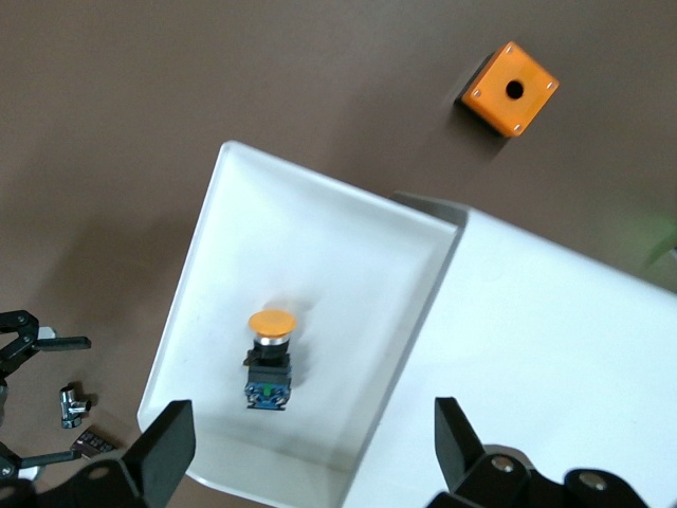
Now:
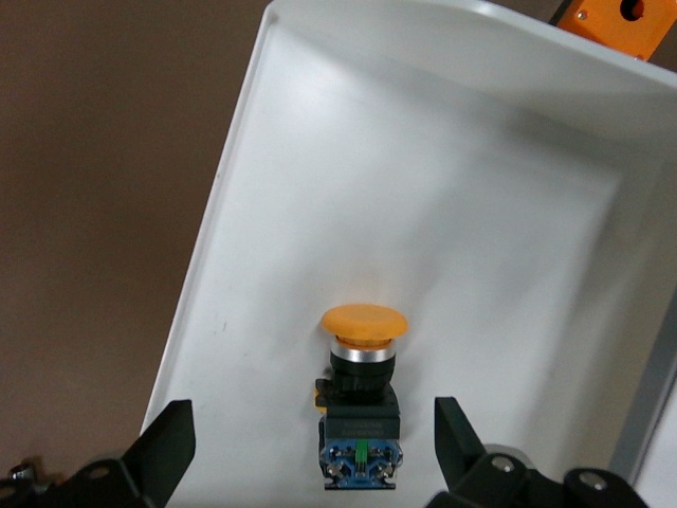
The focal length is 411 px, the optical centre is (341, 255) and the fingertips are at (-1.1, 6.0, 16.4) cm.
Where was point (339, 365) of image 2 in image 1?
[256, 345]
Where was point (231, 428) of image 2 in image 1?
[200, 373]
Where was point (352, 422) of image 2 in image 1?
[262, 375]
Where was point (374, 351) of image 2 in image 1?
[275, 339]
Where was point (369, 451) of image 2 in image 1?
[271, 390]
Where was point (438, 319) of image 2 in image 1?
[320, 321]
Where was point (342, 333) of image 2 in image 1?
[257, 330]
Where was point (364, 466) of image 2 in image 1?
[268, 397]
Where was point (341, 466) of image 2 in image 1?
[256, 396]
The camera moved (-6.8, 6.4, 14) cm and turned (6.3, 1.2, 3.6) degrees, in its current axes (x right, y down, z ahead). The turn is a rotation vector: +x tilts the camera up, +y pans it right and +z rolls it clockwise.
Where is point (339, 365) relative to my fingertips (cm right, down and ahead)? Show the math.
In image 1: (256, 345)
Lens distortion: small
Corrected for the turn = (256, 345) rotated by (-6.3, -1.2, -3.6) degrees = (252, 400)
Disparity in x = 252 - 339 = -87 px
Pixels from centre = 252 - 341 = -89 px
Depth = (focal length * move right - pixels from centre * move ahead) / disparity = (411 * (-6.8) - (-89) * 14) / (-87) = (-2794.8 - (-1246)) / (-87) = -1548.8 / (-87) = 17.8 cm
Right of the camera = (x - centre x) * depth / focal length = (339 - 341) * 17.8 / 411 = -0.1 cm
Down from the camera = (y - centre y) * depth / focal length = (365 - 255) * 17.8 / 411 = 4.8 cm
Offset = (right, down, depth) - fingertips = (-0.1, 4.8, 17.8) - (-1.1, 6.0, 16.4) = (1.0, -1.2, 1.4) cm
Between the fingers? maybe
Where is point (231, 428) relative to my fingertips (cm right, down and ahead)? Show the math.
In image 1: (200, 373)
Lens distortion: small
Corrected for the turn = (200, 373) rotated by (-6.3, -1.2, -3.6) degrees = (194, 434)
Disparity in x = 194 - 231 = -37 px
Pixels from centre = 194 - 341 = -147 px
Depth = (focal length * move right - pixels from centre * move ahead) / disparity = (411 * (-6.8) - (-147) * 14) / (-37) = (-2794.8 - (-2058)) / (-37) = -736.8 / (-37) = 19.9 cm
Right of the camera = (x - centre x) * depth / focal length = (231 - 341) * 19.9 / 411 = -5.3 cm
Down from the camera = (y - centre y) * depth / focal length = (428 - 255) * 19.9 / 411 = 8.4 cm
Offset = (right, down, depth) - fingertips = (-5.3, 8.4, 19.9) - (-1.1, 6.0, 16.4) = (-4.2, 2.4, 3.5) cm
Between the fingers? no
